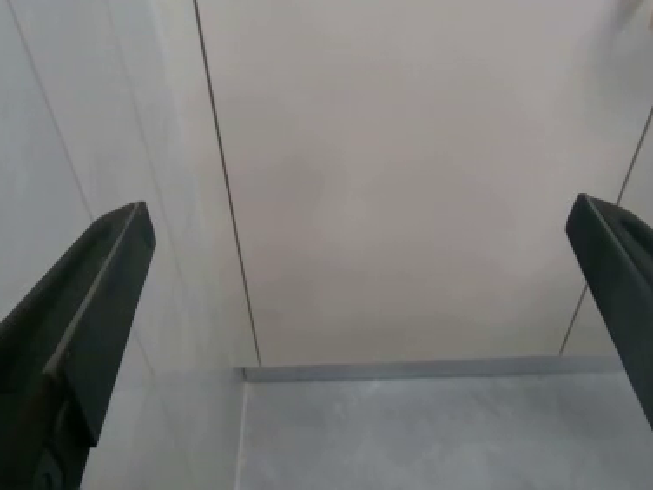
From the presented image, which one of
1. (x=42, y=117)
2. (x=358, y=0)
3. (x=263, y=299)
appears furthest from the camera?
(x=263, y=299)

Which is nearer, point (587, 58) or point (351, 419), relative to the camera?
point (587, 58)

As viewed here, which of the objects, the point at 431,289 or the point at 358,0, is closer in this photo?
the point at 358,0

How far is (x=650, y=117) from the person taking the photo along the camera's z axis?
1.678 ft

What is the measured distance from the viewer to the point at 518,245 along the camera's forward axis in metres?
0.61

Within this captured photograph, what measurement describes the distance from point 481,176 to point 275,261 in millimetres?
228

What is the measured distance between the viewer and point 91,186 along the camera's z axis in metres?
0.29

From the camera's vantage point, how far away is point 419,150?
1.696 feet

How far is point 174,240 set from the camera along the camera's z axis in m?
0.47

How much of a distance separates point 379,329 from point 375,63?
0.35 m

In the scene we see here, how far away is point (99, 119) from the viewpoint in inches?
12.31

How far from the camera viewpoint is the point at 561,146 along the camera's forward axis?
1.720 feet

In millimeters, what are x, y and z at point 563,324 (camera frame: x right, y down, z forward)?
(296, 99, 712)

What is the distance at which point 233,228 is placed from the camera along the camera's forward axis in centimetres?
57.7

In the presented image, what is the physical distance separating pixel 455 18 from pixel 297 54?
0.412ft

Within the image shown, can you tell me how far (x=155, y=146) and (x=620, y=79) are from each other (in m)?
0.39

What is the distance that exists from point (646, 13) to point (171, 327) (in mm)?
448

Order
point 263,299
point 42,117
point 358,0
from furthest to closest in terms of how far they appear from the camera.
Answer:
point 263,299, point 358,0, point 42,117

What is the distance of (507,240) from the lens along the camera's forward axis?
60.3 centimetres

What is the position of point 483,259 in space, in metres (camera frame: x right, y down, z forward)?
(0.171, 0.016, 0.622)

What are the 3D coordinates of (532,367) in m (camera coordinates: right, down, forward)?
(0.304, 0.181, 0.842)

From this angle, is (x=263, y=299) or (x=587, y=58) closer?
(x=587, y=58)

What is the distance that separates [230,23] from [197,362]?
29.6 cm
